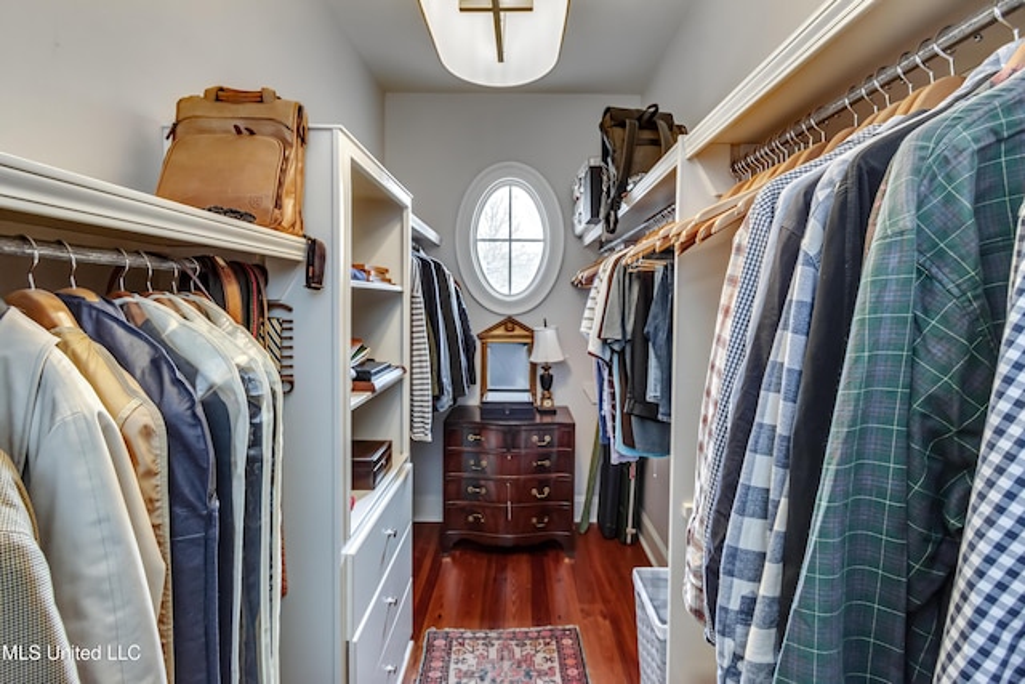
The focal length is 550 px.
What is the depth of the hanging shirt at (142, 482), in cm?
59.9
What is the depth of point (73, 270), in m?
0.699
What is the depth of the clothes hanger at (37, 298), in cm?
62.4
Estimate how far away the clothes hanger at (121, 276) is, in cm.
85.2
